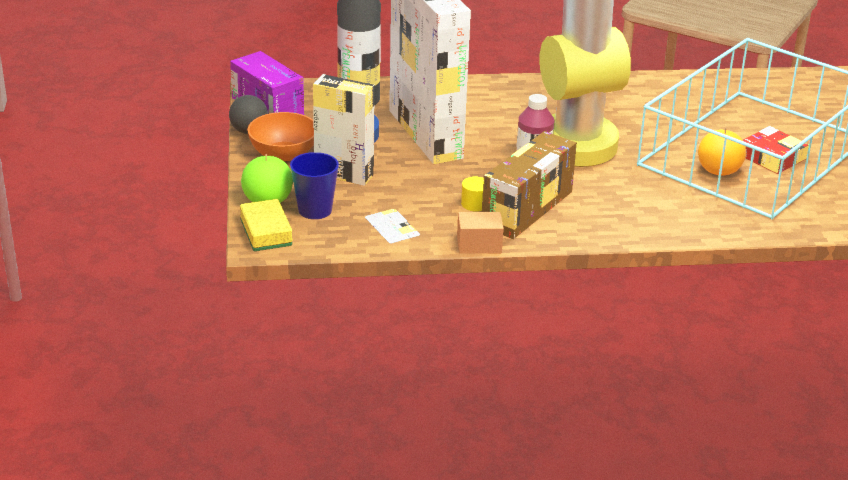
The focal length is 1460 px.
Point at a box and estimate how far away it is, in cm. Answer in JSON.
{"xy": [530, 182], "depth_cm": 225.3}
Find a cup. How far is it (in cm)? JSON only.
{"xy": [314, 183], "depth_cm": 225.9}
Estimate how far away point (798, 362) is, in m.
3.437
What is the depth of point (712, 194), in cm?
239.6
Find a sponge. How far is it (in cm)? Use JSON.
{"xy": [266, 225], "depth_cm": 223.4}
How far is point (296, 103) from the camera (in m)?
2.565
